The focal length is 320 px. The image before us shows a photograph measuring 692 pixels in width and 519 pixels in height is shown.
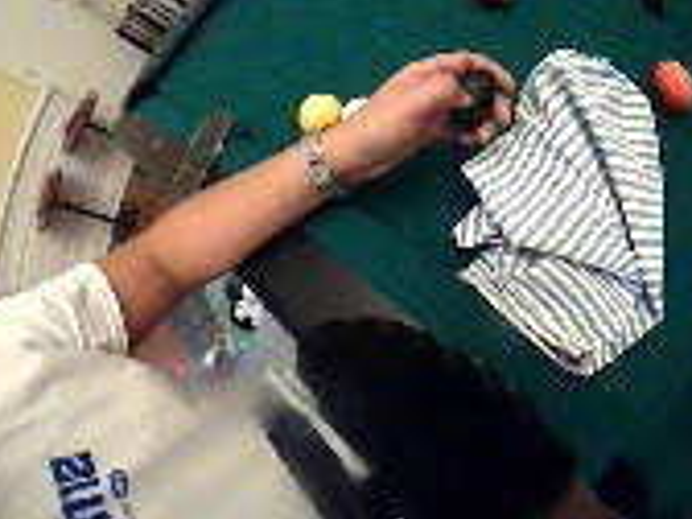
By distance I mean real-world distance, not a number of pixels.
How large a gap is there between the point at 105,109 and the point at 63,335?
2.674 m

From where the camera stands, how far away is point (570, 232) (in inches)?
9.50

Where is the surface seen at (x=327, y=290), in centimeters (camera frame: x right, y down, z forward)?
(-1.9, 3.3, 34.1)

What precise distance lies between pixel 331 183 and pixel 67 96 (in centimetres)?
273.9

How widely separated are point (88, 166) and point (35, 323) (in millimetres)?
2495

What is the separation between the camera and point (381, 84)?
409 millimetres

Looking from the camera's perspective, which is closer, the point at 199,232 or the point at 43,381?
the point at 43,381

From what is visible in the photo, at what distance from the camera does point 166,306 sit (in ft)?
1.202

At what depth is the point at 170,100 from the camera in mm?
672

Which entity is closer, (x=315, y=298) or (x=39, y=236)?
(x=315, y=298)

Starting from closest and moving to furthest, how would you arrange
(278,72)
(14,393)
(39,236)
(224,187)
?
(14,393), (224,187), (278,72), (39,236)

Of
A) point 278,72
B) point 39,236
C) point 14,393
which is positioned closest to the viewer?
point 14,393

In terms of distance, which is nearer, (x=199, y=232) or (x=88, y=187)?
(x=199, y=232)

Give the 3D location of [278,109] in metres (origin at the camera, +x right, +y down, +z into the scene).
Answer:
(-0.100, -0.241, 0.477)

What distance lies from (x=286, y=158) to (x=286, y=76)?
0.945 feet

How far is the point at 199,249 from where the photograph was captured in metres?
0.341

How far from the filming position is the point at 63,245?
1.817 m

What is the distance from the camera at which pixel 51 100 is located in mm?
1596

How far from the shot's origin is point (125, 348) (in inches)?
12.44

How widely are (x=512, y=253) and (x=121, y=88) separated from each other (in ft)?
9.751

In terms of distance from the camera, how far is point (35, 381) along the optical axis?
18.2 centimetres

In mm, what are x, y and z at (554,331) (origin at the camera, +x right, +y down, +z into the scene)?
(180, 56, 246)

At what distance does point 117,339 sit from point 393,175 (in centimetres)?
37.6
